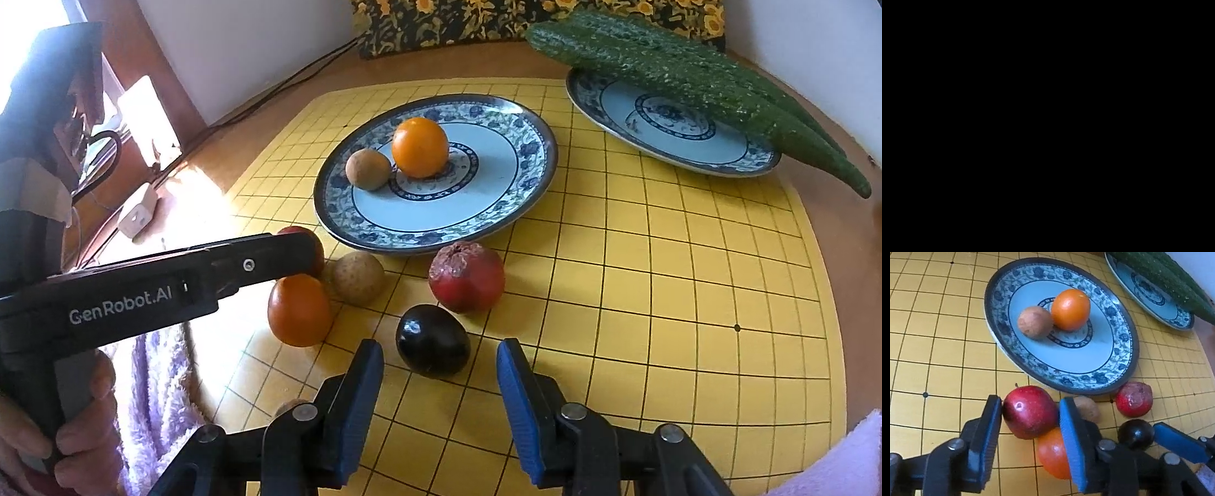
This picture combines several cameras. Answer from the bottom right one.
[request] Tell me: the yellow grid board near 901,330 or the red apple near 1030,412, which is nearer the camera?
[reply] red apple
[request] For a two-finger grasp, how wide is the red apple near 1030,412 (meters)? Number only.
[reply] 0.028
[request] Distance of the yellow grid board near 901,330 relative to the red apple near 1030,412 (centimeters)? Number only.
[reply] 11.2
